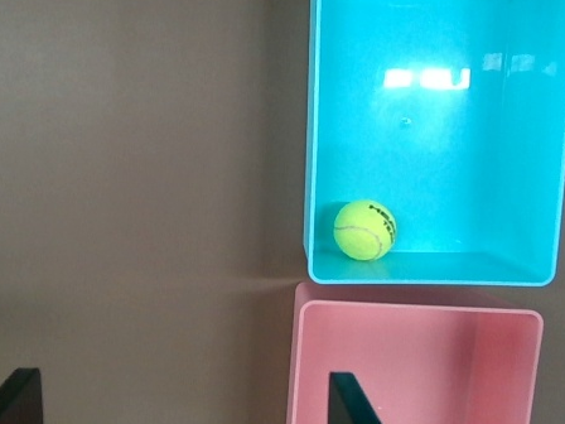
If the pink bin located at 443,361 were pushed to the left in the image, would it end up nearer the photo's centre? Yes.
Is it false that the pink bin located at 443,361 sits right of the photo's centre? No.
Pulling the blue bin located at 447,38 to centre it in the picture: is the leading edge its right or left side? Left.
